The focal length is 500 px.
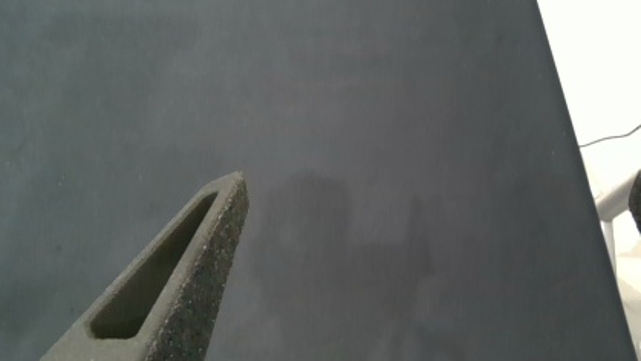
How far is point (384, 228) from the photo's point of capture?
36.6 cm

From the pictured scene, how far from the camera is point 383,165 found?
1.273 feet

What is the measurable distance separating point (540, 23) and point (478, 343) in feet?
1.010

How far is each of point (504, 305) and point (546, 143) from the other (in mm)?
147

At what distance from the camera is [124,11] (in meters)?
0.444

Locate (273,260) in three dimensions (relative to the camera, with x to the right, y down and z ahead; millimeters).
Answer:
(-32, 57, 355)

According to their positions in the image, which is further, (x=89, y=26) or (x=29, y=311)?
(x=89, y=26)

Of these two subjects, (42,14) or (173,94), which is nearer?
(173,94)

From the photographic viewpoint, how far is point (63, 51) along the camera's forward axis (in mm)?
426

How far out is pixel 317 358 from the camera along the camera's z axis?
0.326 m

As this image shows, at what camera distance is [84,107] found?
405 millimetres

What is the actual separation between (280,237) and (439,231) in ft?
0.385

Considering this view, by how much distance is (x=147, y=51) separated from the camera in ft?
1.405

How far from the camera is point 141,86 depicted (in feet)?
1.359

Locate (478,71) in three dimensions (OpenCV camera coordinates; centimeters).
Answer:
(13.9, -9.6, 42.8)

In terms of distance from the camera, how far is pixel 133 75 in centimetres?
41.8

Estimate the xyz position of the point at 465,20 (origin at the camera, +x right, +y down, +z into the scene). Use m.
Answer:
(0.135, -0.148, 0.453)

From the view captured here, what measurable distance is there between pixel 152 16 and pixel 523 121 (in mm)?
323

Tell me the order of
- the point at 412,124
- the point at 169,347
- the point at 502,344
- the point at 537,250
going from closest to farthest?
the point at 169,347 < the point at 502,344 < the point at 537,250 < the point at 412,124

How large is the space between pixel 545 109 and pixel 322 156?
0.199 m

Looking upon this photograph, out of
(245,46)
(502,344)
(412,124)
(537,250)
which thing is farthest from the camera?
(245,46)

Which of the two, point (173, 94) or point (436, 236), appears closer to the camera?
point (436, 236)

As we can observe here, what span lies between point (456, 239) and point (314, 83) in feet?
0.565
